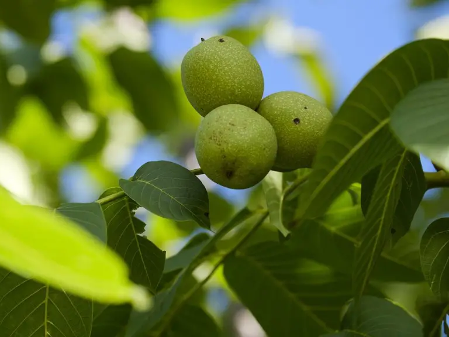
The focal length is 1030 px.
**Question:** Measure the width of the green walnut at pixel [235, 146] from the image. I need it in centimetres. Just the number.
**Answer:** 4

